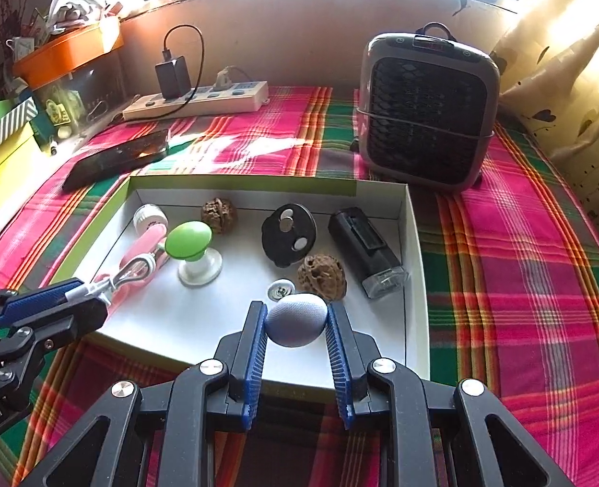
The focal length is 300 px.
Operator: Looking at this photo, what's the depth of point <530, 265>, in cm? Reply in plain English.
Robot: The estimated depth of point <530, 265> from the camera is 18.7 centimeters.
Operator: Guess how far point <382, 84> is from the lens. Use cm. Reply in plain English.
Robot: Point <382, 84> sits 20.2 centimeters from the camera.
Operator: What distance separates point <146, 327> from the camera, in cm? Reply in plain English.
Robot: Relative to the camera, point <146, 327> sits at a depth of 17.2 centimeters.
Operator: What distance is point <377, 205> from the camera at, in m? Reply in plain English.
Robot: From where the picture was taken, point <377, 205> is about 0.217 meters away.
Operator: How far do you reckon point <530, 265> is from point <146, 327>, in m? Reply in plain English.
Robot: The estimated distance from point <146, 327> to point <530, 265> is 0.294 meters.
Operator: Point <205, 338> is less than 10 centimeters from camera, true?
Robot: No
